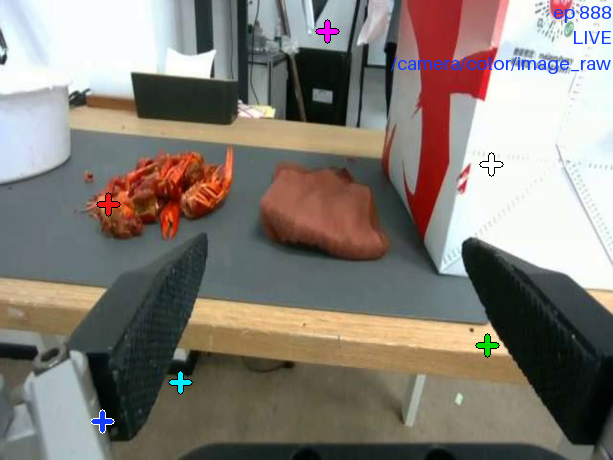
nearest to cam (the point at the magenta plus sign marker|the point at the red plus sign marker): The point at the red plus sign marker
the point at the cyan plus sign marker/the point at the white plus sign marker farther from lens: The point at the cyan plus sign marker
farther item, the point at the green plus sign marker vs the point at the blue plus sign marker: The point at the green plus sign marker
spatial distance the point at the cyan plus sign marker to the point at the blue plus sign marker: 1207 mm
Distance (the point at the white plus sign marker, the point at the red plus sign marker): 397 mm
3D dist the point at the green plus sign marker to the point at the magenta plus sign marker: 2691 mm
